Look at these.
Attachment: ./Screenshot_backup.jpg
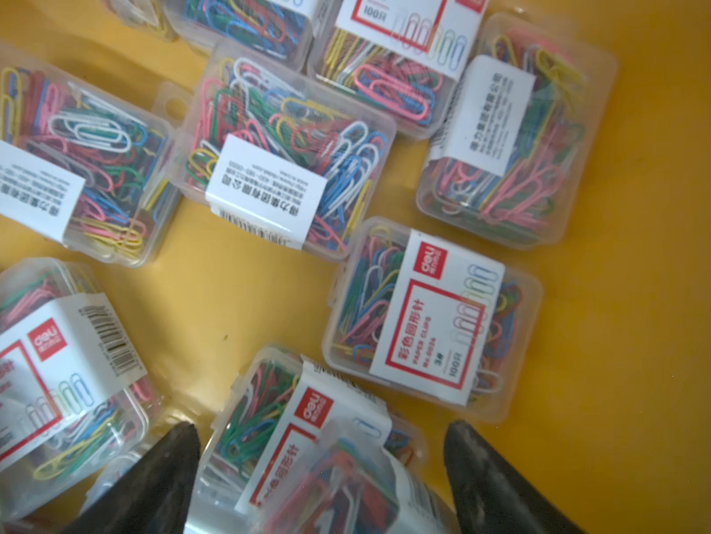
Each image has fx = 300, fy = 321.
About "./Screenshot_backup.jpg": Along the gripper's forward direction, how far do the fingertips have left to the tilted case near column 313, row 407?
5 mm along the approach axis.
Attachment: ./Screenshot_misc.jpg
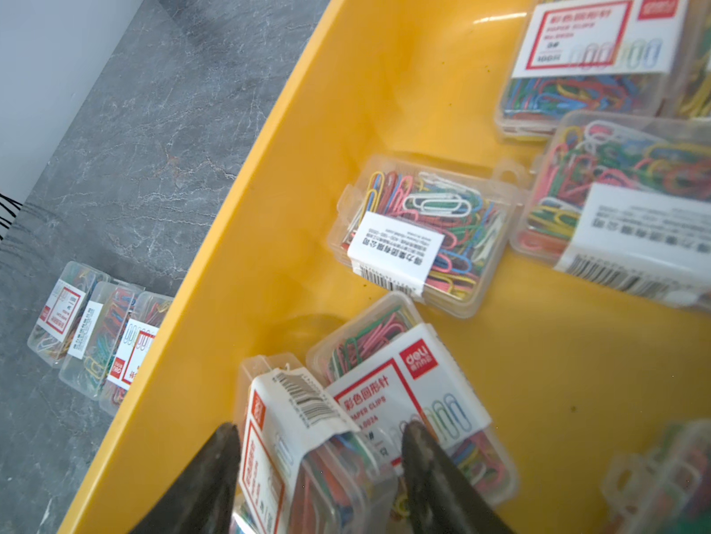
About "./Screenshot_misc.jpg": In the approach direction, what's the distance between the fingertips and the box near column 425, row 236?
Roughly 50 mm ahead of the tips.
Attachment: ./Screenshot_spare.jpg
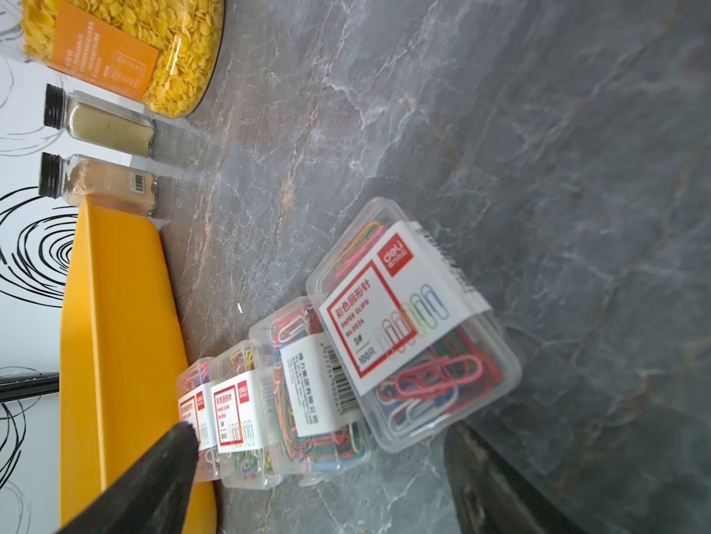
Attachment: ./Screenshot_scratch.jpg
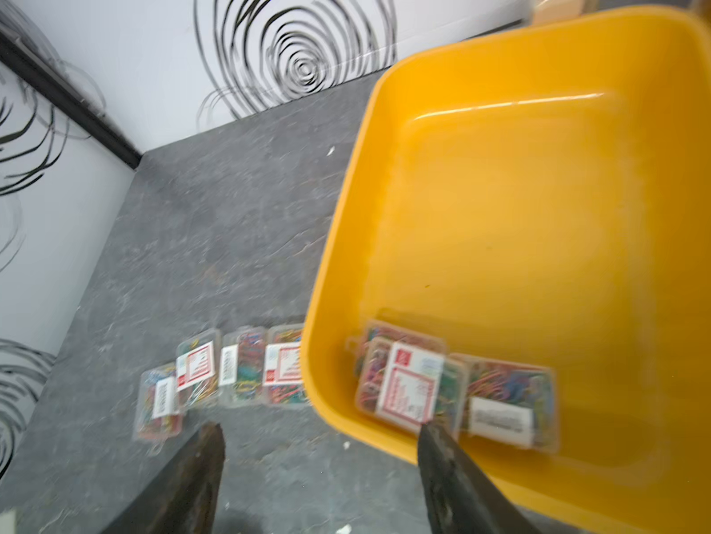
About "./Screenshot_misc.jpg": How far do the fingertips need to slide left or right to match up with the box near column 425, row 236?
Roughly 41 mm right.
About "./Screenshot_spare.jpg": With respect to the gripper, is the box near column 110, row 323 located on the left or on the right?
Hmm, left.
